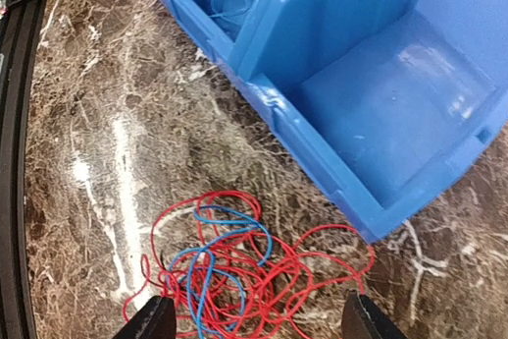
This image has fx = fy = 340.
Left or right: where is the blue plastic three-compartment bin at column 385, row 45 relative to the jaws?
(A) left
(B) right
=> B
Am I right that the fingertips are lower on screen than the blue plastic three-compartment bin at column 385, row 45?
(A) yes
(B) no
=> A
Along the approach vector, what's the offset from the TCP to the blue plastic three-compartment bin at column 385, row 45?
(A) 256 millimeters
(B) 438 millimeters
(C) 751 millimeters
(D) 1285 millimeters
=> A
